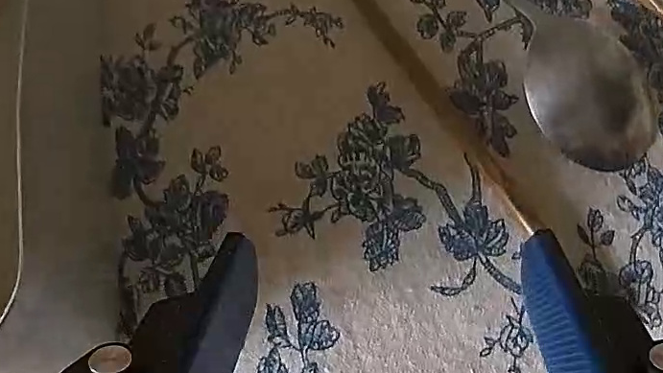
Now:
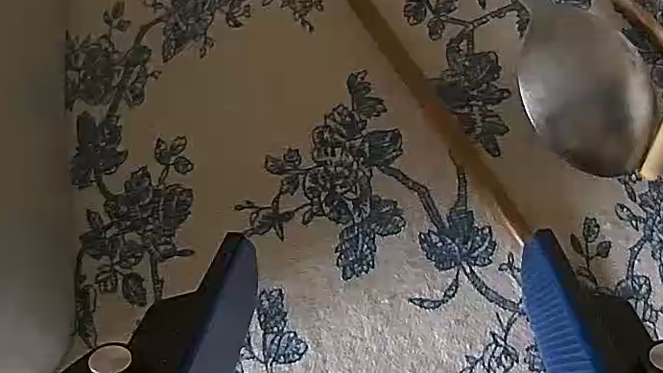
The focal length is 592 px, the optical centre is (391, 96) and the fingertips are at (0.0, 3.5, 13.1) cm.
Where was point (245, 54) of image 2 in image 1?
[271, 69]
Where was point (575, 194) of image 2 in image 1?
[580, 189]
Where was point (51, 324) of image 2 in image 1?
[98, 323]
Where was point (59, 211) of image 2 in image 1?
[101, 219]
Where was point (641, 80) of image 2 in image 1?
[638, 82]
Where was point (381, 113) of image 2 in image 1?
[399, 120]
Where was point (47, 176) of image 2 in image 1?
[87, 188]
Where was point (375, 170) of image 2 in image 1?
[396, 172]
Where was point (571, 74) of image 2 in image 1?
[573, 79]
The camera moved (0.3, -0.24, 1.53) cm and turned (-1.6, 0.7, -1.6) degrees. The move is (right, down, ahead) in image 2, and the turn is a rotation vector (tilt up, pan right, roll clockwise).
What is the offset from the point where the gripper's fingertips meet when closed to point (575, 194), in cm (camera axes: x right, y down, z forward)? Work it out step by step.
Same point in image 1: (580, 189)
Lens distortion: small
With the camera's turn undone = (580, 189) rotated by (1.6, -0.7, 1.6) degrees = (569, 177)
Parallax in y = 177 - 194 = -17 px
Pixels from centre = 177 - 96 = 81 px
Depth = (focal length · move down - pixels from centre · move ahead) / parallax = (592 · (-0.24) - 81 · 1.53) / (-17) = (-142.08 - 123.93) / (-17) = -266.01 / (-17) = 15.6 cm
Right of the camera ≈ 5.0 cm
Down from the camera ≈ 2.7 cm
Offset = (right, down, depth) - fingertips = (5.0, 2.7, 15.6) - (0.0, 3.5, 13.1) = (5.0, -0.8, 2.5) cm
Between the fingers? no
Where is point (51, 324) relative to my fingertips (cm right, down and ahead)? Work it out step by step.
Same point in image 1: (98, 323)
Lens distortion: too large to triangulate
Depth ≈ 12.1 cm
Right of the camera ≈ -8.4 cm
Down from the camera ≈ 5.7 cm
Offset = (right, down, depth) - fingertips = (-8.4, 5.7, 12.1) - (0.0, 3.5, 13.1) = (-8.4, 2.2, -1.0) cm
Between the fingers? no
